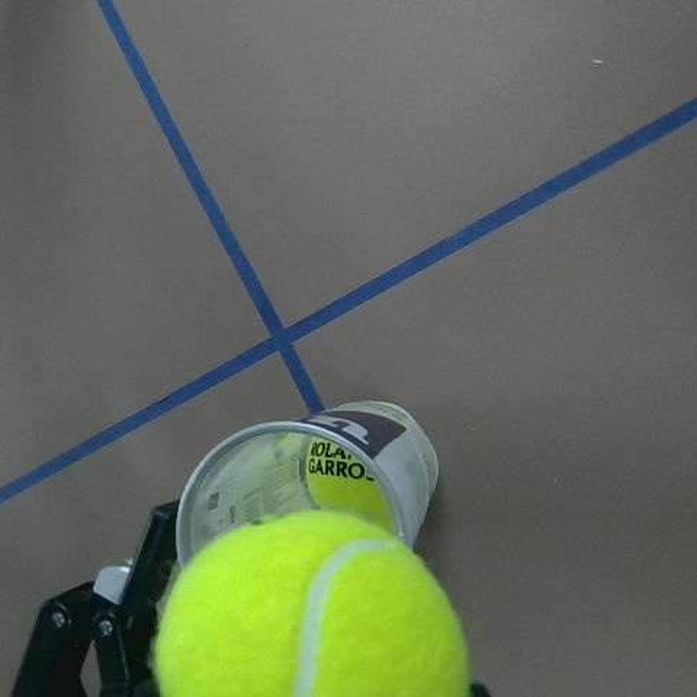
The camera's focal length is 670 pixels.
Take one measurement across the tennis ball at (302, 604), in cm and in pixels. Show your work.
True span: about 6.0 cm
Endpoints: (167, 604), (449, 604)
Apparent span = 449 - 167 = 282 px
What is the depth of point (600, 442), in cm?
37.3
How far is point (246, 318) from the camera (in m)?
0.44
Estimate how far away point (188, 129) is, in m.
0.46
